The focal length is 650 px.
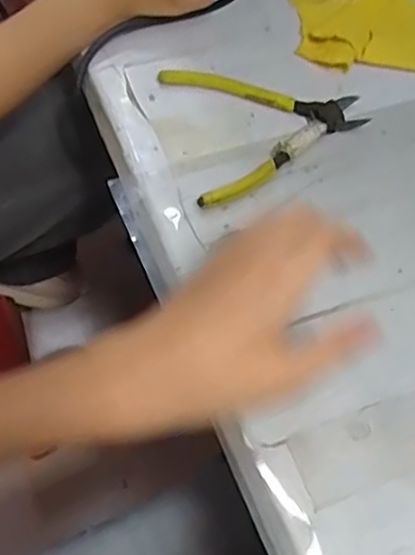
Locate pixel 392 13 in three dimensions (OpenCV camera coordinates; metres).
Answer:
(0.157, -0.225, 0.537)

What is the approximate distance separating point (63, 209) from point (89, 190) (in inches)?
1.33

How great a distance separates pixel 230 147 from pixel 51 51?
15.9cm

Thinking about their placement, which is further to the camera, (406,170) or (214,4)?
(214,4)

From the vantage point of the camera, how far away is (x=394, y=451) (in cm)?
34.1

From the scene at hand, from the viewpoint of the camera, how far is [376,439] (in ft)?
1.13

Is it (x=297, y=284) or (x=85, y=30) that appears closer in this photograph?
(x=297, y=284)

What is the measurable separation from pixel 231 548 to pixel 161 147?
304mm

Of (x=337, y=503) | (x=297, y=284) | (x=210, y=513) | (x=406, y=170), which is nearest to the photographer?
(x=297, y=284)

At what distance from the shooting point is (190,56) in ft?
1.65

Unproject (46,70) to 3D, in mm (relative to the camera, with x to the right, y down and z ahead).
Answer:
(-122, -158, 490)

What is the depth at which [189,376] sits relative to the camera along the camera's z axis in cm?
27.1

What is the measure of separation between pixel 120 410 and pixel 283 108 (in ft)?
0.94

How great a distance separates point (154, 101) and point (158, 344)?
26.2cm

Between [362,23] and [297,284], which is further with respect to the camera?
[362,23]

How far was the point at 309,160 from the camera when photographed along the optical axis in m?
0.45

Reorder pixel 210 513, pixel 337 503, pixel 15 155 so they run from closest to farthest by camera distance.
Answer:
pixel 337 503, pixel 210 513, pixel 15 155

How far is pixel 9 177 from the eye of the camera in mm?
596

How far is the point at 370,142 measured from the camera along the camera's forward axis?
461 mm

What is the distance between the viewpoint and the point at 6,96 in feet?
1.56

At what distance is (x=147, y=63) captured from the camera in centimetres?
49.8

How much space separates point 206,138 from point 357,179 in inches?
4.32

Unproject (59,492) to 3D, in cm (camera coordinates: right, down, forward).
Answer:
(-23.5, 34.1, 105.1)
